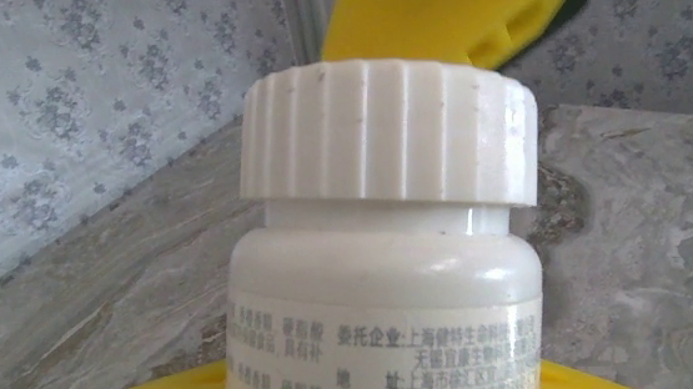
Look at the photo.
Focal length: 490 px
- Give the 3D coordinates of the small white plastic bottle relative to the camera origin, in inches, with the axis convention x right, y up, z backward.
= (0.1, -0.4, -2.0)
